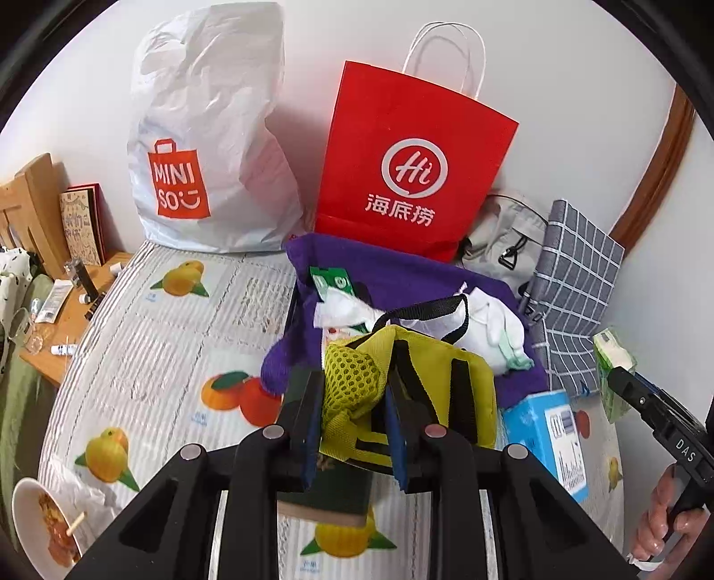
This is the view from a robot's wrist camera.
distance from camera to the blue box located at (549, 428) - 9 inches
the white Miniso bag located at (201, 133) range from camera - 8 inches
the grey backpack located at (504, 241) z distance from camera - 16 inches
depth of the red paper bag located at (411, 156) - 12 inches
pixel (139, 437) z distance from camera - 7 inches
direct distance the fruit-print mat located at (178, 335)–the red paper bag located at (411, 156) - 14 inches
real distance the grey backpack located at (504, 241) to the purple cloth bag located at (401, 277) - 8 inches
